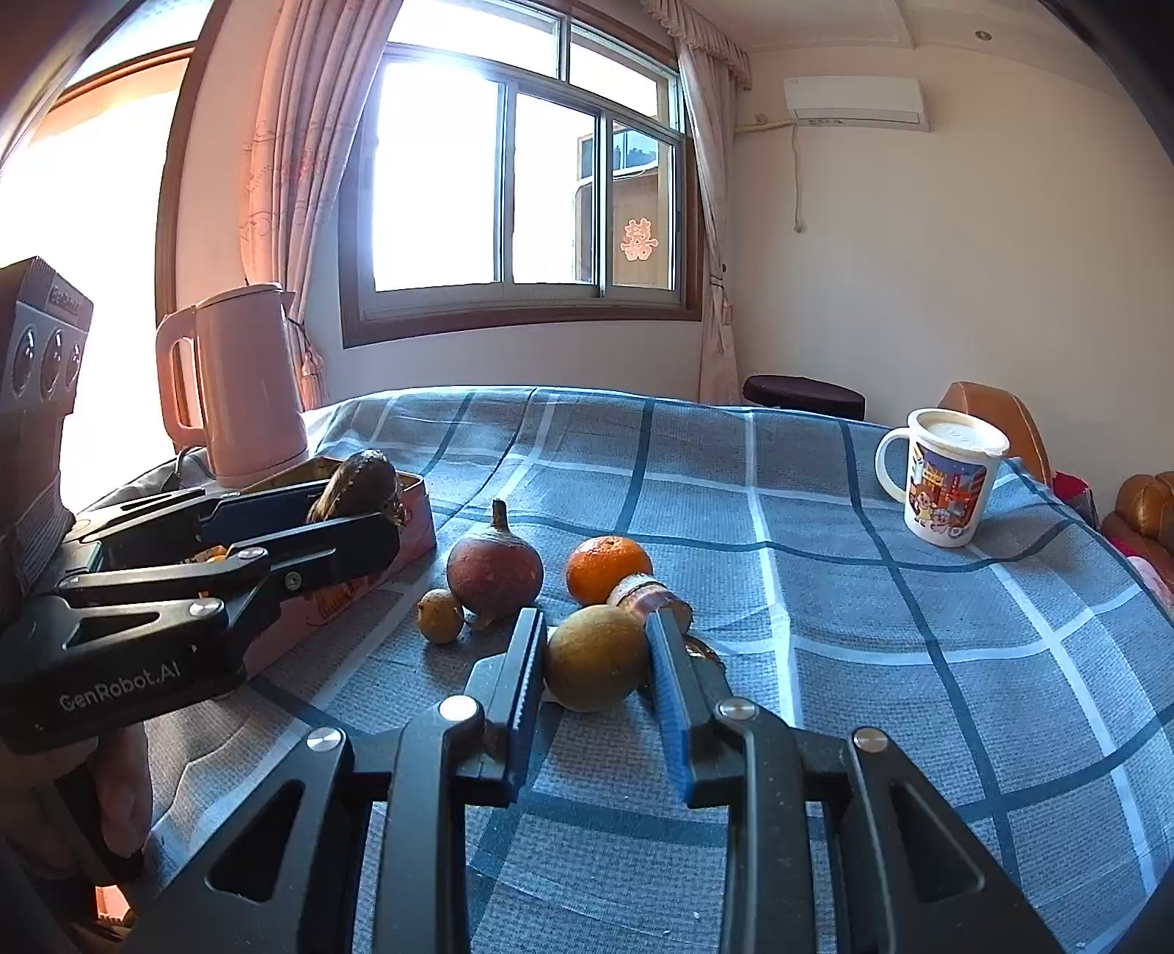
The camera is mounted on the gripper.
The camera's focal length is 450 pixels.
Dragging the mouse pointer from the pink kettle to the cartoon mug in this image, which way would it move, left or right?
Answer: Right.
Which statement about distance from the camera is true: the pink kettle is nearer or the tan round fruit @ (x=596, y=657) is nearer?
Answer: The tan round fruit is nearer.
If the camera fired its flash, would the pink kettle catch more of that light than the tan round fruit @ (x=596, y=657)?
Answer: No.
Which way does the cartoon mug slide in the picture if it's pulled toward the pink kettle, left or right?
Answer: Left.
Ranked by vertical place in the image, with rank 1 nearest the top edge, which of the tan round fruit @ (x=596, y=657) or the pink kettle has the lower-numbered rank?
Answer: The pink kettle.
